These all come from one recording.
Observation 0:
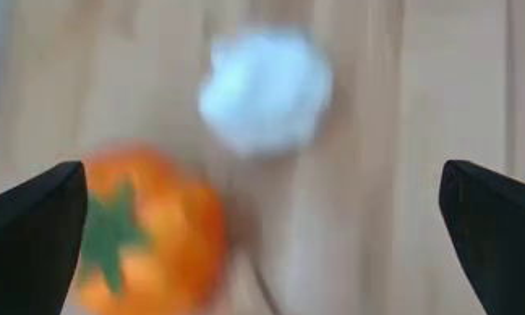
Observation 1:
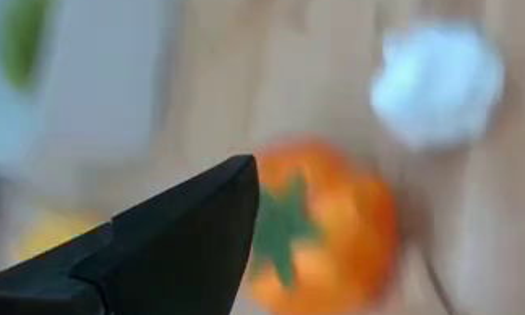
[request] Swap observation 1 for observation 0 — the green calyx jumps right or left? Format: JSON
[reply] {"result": "left"}
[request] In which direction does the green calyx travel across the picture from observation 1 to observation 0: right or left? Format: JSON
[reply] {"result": "left"}
